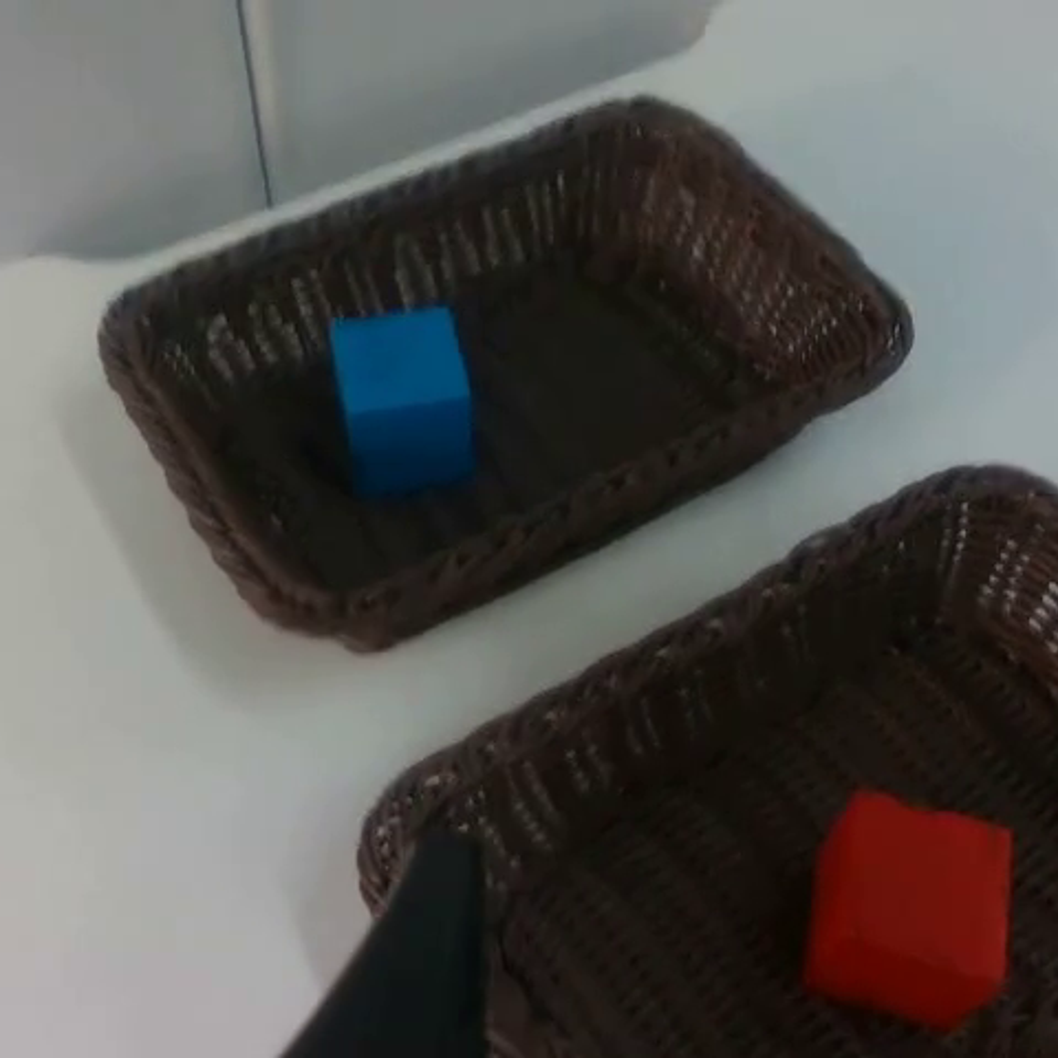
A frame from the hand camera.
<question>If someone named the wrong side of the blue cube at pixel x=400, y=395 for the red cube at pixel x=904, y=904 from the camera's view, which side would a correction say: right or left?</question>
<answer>right</answer>
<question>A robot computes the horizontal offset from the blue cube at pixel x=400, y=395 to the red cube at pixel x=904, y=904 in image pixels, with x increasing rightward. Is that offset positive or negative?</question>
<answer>positive</answer>
